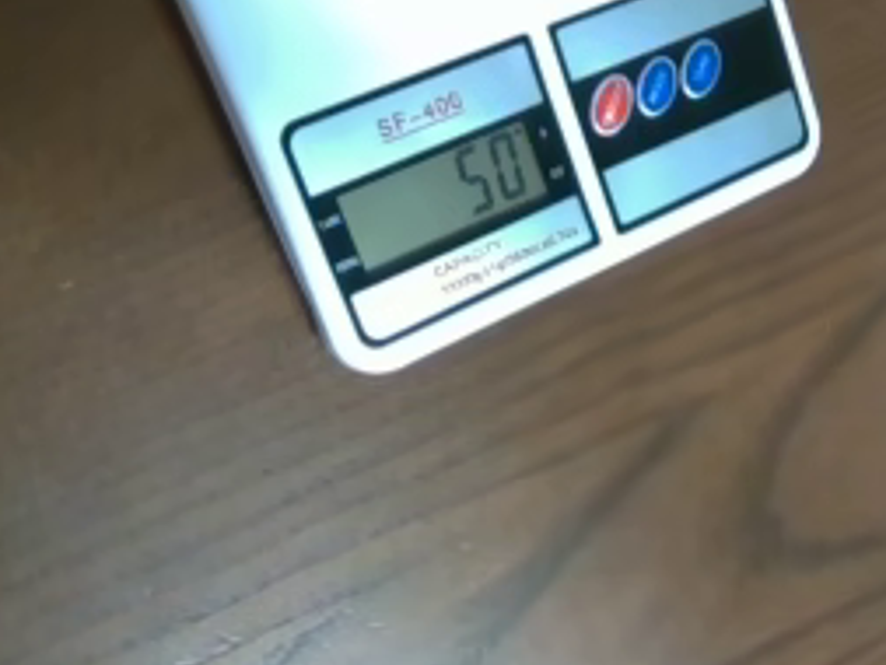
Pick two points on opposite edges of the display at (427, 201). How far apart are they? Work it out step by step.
Actual size ≈ 4.9 cm
Edge pixels: (352, 234), (532, 157)
Size in pixels = √((532 − 352)² + (234 − 157)²) = 196 px
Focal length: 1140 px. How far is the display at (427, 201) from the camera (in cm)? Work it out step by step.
Depth = focal length × actual size ÷ size in pixels = 1140 × 4.9 ÷ 196 = 28.5 cm
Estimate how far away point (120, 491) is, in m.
0.258
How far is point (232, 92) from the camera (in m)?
0.251
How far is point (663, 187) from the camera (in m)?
0.297
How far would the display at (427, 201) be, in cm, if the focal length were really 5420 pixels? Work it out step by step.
Depth = focal length × actual size ÷ size in pixels = 5420 × 4.9 ÷ 196 = 135.5 cm
